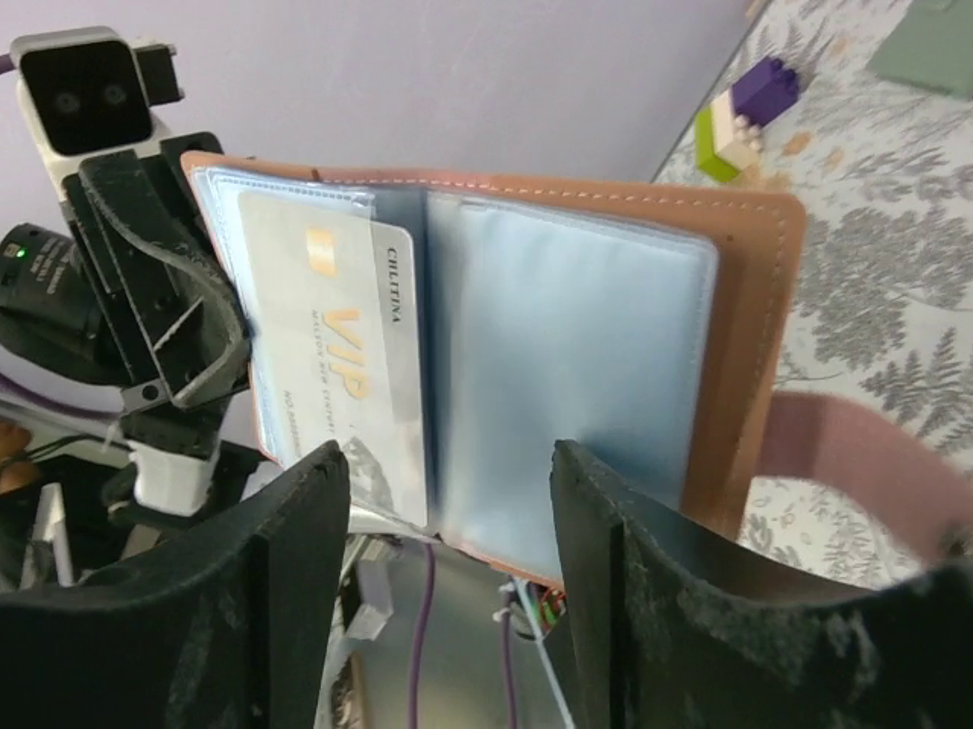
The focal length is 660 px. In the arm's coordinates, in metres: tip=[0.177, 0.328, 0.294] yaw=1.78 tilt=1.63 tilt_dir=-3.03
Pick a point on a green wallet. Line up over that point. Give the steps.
Green wallet: at (955, 41)
Where the gripper would land: (498, 471)
Gap right in the image ~ 0.151 m
Gap up in the image ~ 0.326 m
Image right, in the arm's axes = (cos(yaw), sin(yaw)) = (cos(1.78), sin(1.78)) = (-0.208, 0.978)
Image up, in the arm's axes = (-sin(yaw), cos(yaw)) = (-0.978, -0.208)
Move = gap right * image right + gap up * image up = 0.151 * (-0.208, 0.978) + 0.326 * (-0.978, -0.208) = (-0.350, 0.080) m
Target = tip + move = (0.177, 0.328) + (-0.350, 0.080) = (-0.173, 0.408) m
Distance to move = sqrt((-0.350)**2 + 0.080**2) = 0.359 m
Lined up to begin with (within 0.02 m)? 0.359 >= 0.02, so no
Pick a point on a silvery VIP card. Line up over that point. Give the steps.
Silvery VIP card: at (332, 277)
Where the gripper would land: (498, 471)
Gap right in the image ~ 0.012 m, ignoring height (the point only appears left of the landing spot because of the viewpoint)
Gap up in the image ~ 0.026 m
Image right, in the arm's axes = (cos(yaw), sin(yaw)) = (cos(1.78), sin(1.78)) = (-0.208, 0.978)
Image up, in the arm's axes = (-sin(yaw), cos(yaw)) = (-0.978, -0.208)
Move = gap right * image right + gap up * image up = 0.012 * (-0.208, 0.978) + 0.026 * (-0.978, -0.208) = (-0.028, 0.006) m
Target = tip + move = (0.177, 0.328) + (-0.028, 0.006) = (0.149, 0.334) m
Distance to move = sqrt((-0.028)**2 + 0.006**2) = 0.029 m
Lined up to begin with (within 0.02 m)? 0.029 >= 0.02, so no
